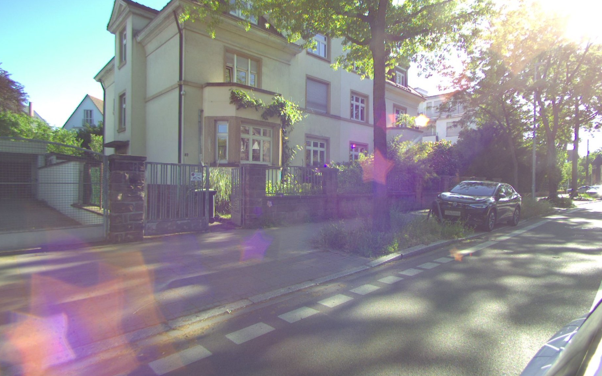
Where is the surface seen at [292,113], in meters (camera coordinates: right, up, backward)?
(-0.40, 3.41, -15.47)

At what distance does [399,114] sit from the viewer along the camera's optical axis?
25.1 m

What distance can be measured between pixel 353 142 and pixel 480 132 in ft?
41.8

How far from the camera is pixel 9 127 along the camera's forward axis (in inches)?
968

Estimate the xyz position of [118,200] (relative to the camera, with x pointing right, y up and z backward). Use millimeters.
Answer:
(-3864, -250, -6820)

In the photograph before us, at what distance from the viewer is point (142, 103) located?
15857 mm

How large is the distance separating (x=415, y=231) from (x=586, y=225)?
8.29 metres

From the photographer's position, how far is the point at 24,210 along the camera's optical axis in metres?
12.0

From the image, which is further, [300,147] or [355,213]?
[300,147]

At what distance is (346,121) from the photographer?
2023 centimetres

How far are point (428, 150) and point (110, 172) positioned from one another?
22498mm

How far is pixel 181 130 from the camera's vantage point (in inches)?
513

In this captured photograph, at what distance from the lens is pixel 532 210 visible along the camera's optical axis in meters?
14.9

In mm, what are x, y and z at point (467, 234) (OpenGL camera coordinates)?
(4686, -1256, -9330)

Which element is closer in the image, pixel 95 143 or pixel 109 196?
pixel 109 196

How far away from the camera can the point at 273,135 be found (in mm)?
14763

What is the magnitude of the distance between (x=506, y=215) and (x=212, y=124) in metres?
11.5

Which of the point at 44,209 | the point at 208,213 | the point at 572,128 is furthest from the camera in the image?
the point at 572,128

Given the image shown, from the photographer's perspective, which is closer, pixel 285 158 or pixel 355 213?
pixel 355 213

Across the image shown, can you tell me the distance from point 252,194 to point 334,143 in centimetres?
1115

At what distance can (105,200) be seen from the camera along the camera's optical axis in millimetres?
6758

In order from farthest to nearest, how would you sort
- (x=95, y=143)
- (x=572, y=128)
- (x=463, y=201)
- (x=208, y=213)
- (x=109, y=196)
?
(x=572, y=128)
(x=95, y=143)
(x=463, y=201)
(x=208, y=213)
(x=109, y=196)

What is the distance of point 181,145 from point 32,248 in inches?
297
